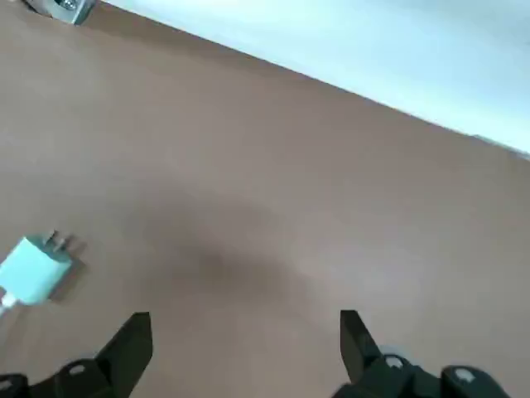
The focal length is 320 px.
Fingertips to the pale block seen at (34, 270): how far, in inches? Answer: 8.9 inches
